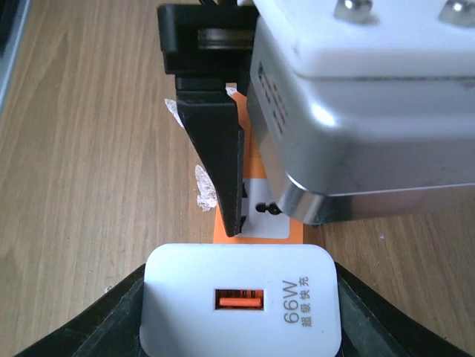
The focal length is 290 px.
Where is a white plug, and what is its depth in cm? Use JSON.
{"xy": [230, 300], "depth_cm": 7.5}
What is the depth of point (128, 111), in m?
0.229
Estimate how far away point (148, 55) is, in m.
0.248
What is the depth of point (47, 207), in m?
0.205
